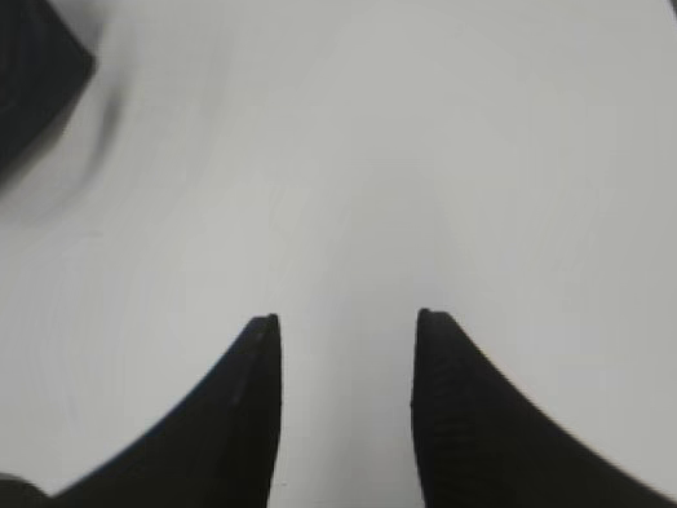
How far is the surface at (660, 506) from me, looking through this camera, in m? About 0.07 m.
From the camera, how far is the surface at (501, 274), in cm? 41 cm or so.
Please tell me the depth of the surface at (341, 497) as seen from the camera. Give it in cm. Maybe 34 cm.
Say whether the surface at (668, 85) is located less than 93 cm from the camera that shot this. yep
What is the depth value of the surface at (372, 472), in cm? Somewhere near 34 cm.
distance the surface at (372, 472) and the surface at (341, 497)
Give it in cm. Estimated: 2 cm.
